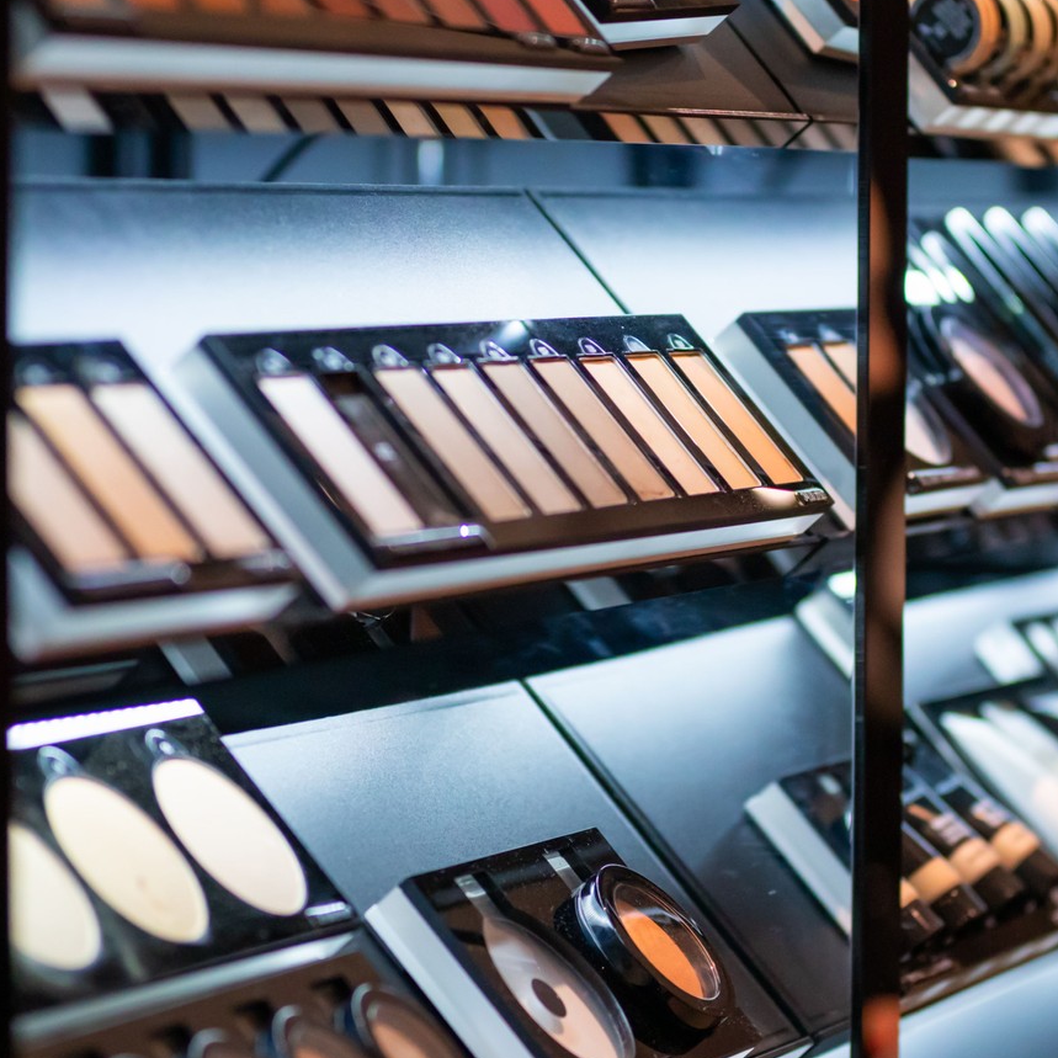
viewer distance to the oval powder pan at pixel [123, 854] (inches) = 40.6
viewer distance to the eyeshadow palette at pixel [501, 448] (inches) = 43.6
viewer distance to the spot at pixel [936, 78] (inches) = 51.3
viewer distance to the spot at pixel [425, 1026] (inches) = 42.5
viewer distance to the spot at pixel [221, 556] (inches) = 38.9
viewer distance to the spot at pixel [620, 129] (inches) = 44.4
